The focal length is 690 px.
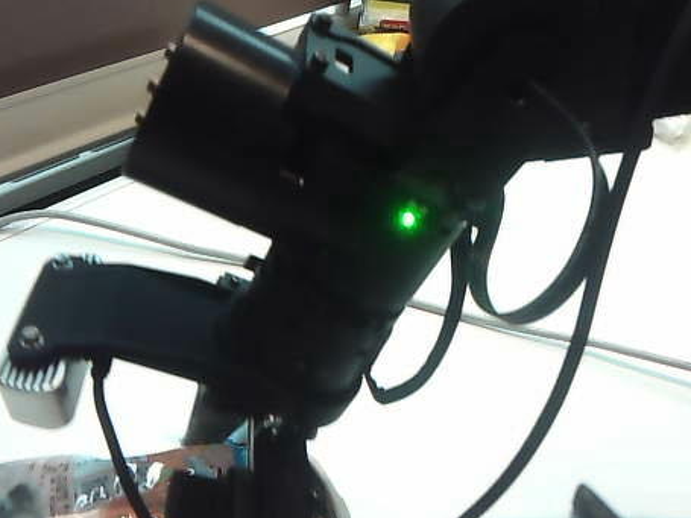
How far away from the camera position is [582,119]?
0.604ft

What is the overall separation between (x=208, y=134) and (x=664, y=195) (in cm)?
66.1

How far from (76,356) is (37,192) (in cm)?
43.8

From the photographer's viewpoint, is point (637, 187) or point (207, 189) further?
point (637, 187)

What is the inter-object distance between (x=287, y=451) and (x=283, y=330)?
0.050 m

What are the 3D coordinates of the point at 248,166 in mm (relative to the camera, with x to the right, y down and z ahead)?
(-28, -27, 198)

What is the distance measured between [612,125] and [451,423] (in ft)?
1.085

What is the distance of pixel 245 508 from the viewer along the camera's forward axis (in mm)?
241

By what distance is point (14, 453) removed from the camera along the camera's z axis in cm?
43.1

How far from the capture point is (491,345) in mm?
539

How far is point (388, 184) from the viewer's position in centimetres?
20.2

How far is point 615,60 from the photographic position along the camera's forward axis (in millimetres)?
175

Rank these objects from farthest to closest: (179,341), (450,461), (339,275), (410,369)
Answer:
1. (410,369)
2. (450,461)
3. (179,341)
4. (339,275)

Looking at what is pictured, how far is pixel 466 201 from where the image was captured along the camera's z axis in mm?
203

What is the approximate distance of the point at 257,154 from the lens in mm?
196

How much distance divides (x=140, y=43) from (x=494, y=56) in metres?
0.651

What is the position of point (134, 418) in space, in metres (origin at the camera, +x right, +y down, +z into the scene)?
(-0.137, 0.103, 0.457)

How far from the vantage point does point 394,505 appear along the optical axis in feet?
1.413

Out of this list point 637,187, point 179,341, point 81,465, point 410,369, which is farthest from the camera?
point 637,187

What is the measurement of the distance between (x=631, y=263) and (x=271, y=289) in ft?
1.637

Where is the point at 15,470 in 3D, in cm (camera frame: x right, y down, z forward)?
(-15.1, 9.6, 32.6)

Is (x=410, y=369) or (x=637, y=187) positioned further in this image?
(x=637, y=187)
